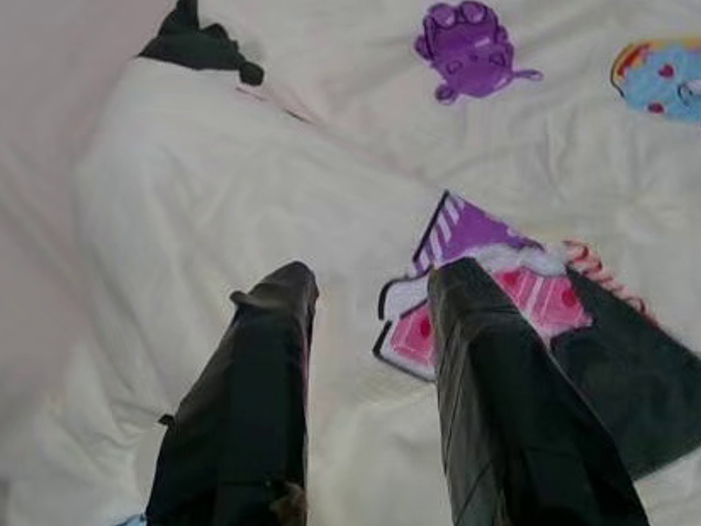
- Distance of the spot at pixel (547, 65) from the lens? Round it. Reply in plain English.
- The distance from the camera to the spot at pixel (547, 65) is 57 cm.
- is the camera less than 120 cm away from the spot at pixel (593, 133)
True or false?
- true
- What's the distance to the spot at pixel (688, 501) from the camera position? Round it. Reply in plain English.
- The spot at pixel (688, 501) sits 27 cm from the camera.
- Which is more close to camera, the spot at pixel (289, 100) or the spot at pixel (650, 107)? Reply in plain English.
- In the comparison between the spot at pixel (289, 100) and the spot at pixel (650, 107), the closer to the camera is the spot at pixel (289, 100).
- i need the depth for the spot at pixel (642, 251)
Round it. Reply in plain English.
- The distance from the camera to the spot at pixel (642, 251) is 47 cm.
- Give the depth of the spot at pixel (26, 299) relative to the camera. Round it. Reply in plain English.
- The camera sees the spot at pixel (26, 299) at a depth of 44 cm.
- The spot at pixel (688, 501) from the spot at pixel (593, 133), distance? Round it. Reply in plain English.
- Straight-line distance, the spot at pixel (688, 501) to the spot at pixel (593, 133): 33 cm.
